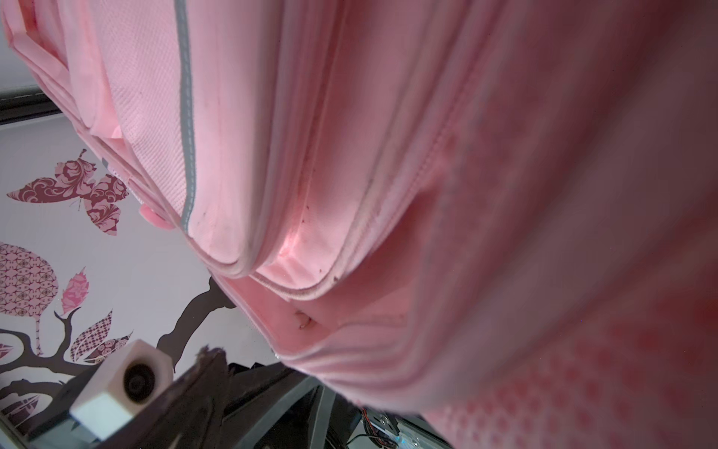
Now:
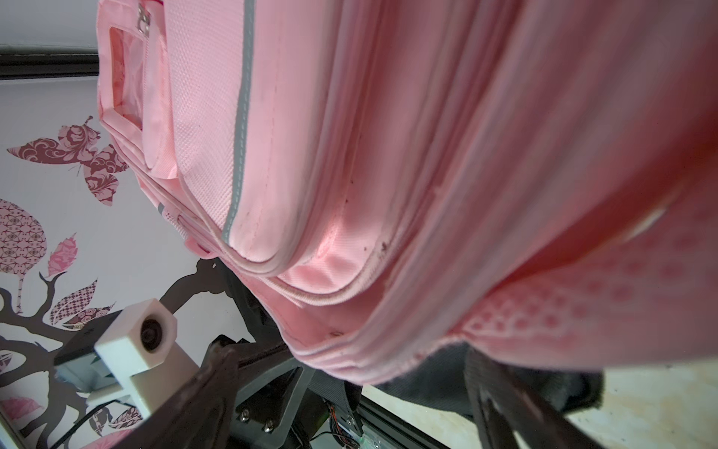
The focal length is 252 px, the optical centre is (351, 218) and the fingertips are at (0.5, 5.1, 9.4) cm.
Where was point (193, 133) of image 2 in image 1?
[135, 99]
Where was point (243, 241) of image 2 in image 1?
[202, 237]
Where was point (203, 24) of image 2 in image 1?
out of view
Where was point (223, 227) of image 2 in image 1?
[181, 215]
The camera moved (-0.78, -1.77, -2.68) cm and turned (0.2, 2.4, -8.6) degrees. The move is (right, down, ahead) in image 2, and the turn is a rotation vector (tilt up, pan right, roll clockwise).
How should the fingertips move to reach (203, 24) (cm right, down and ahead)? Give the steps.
Same point in image 1: out of view, so can't triangulate
Estimated depth ~ 11.5 cm
Right of the camera ~ -6.8 cm
Down from the camera ~ -8.3 cm
Offset = (right, down, depth) - fingertips = (-6.8, -8.3, 11.5) - (0.5, 5.1, 9.4) = (-7.3, -13.4, 2.1) cm
Between the fingers? no
